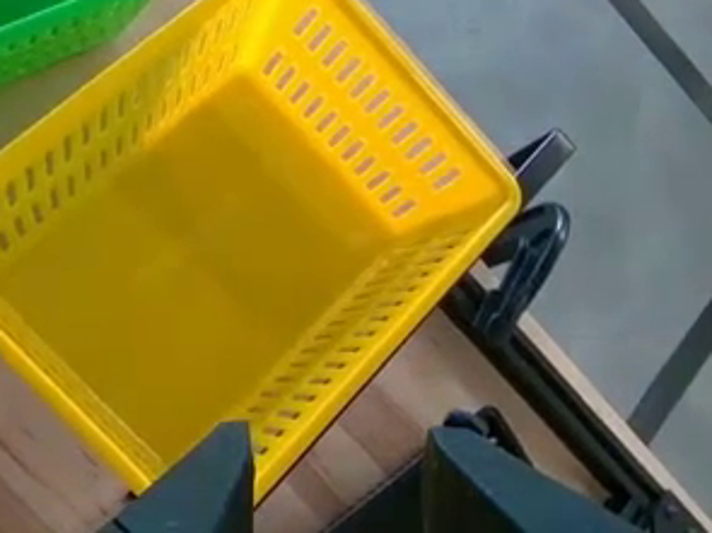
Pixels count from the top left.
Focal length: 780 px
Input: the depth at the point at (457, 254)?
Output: Roughly 9.8 in.
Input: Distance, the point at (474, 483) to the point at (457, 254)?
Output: Roughly 6.6 in.
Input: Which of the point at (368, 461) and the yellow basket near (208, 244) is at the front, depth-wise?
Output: The yellow basket near (208, 244).
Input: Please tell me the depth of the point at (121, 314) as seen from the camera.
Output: Roughly 10.1 in.
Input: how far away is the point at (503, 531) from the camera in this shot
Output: Roughly 3.0 in.
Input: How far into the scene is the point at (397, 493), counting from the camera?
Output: Roughly 17.3 in.
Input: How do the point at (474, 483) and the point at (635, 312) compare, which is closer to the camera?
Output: The point at (474, 483).
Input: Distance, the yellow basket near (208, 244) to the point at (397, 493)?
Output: Roughly 8.8 in.
